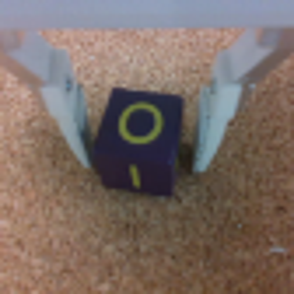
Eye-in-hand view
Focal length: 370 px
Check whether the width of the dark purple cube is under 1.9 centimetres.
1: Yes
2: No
2
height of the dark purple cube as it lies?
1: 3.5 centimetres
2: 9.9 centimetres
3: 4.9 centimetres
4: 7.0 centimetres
1
